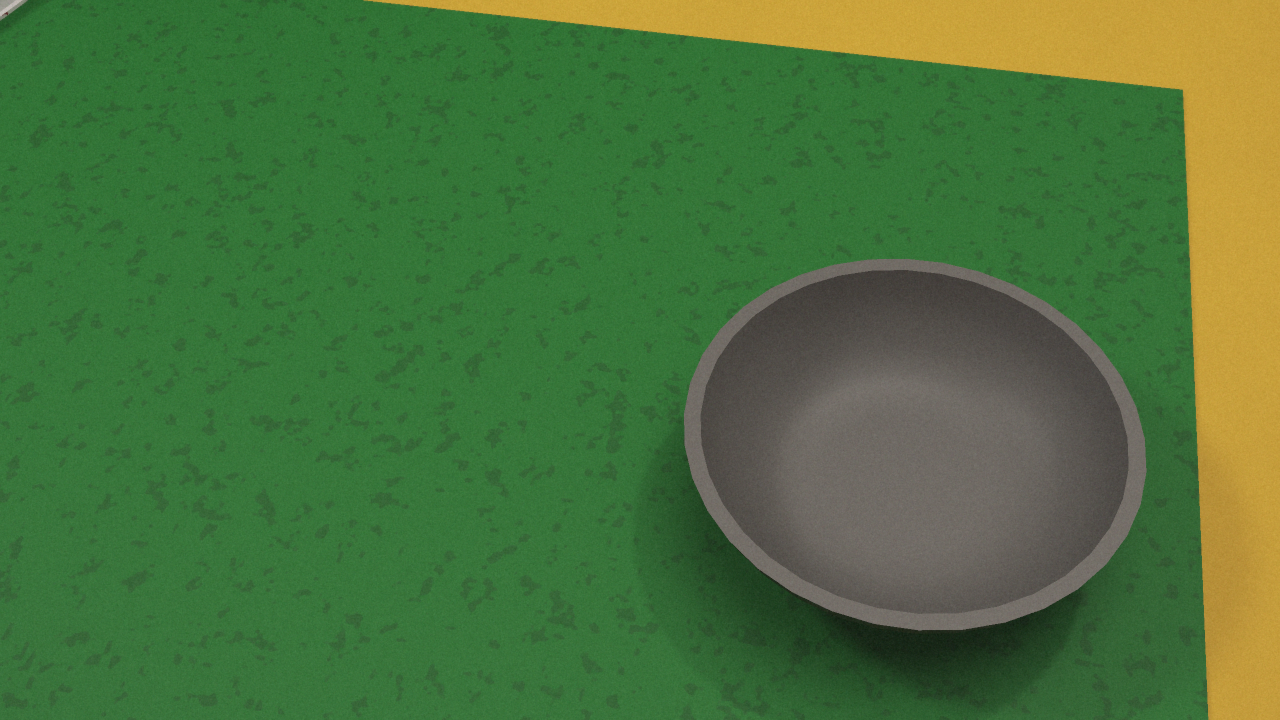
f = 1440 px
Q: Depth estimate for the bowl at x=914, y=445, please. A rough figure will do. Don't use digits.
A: Two hundred seventy-eight millimetres.
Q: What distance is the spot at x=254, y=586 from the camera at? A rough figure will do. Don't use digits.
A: Two hundred sixty-seven millimetres.
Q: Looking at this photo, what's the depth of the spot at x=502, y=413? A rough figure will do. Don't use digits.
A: Two hundred ninety-one millimetres.
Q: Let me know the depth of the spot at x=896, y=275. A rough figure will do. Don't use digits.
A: Two hundred eighty-three millimetres.
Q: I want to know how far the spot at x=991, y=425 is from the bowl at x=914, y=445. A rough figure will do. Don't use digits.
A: Sixteen millimetres.
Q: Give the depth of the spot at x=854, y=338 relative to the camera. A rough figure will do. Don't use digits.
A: Two hundred eighty-seven millimetres.
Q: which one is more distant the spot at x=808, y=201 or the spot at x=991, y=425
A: The spot at x=808, y=201.
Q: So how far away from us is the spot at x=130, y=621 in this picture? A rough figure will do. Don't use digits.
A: Two hundred sixty-three millimetres.
